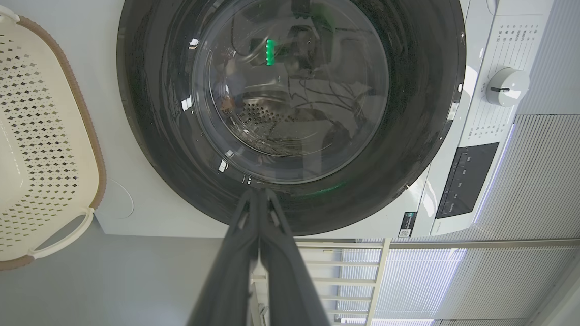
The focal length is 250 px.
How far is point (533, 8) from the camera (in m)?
0.280
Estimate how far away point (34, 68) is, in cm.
34.5
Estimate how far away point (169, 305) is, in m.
0.827
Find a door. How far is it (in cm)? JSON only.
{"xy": [154, 102], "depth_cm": 34.6}
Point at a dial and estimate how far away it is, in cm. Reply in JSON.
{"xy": [507, 86], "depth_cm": 31.3}
